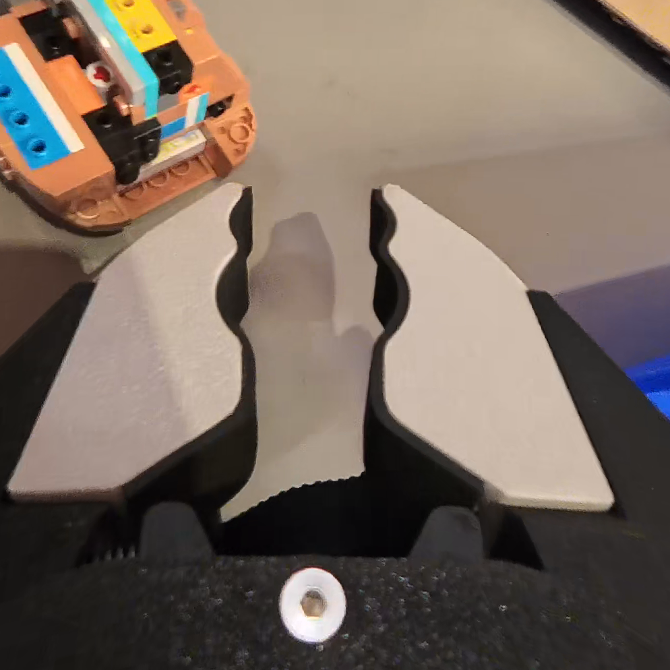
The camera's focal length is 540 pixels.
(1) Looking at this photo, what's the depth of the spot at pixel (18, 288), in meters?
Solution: About 0.149 meters.
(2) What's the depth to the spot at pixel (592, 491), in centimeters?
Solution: About 7.0 centimeters.
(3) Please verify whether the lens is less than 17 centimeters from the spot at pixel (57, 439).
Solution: Yes.
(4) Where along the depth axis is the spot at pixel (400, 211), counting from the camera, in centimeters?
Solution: About 11.3 centimeters.
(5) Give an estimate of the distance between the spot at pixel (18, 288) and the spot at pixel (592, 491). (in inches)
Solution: About 5.7 inches.
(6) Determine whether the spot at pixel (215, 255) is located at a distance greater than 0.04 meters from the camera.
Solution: Yes.
